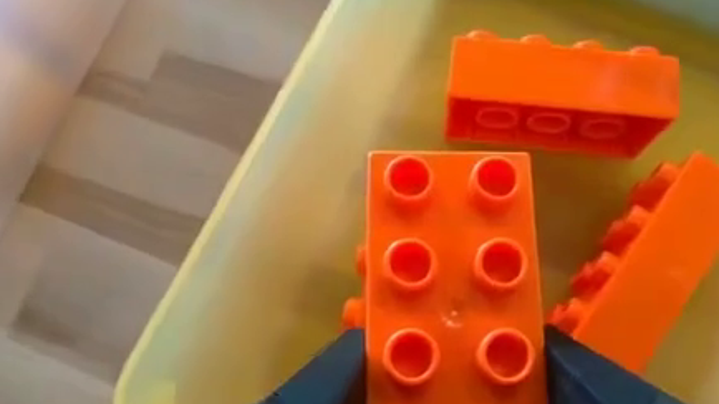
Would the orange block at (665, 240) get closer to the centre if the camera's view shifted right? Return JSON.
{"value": "yes"}

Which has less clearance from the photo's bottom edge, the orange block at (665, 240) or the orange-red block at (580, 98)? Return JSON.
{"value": "the orange block"}

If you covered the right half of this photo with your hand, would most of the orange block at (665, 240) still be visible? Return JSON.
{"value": "no"}

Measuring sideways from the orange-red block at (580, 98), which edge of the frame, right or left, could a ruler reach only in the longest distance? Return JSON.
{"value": "left"}

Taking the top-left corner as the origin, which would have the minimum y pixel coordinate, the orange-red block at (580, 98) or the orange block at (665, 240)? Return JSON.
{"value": "the orange-red block"}

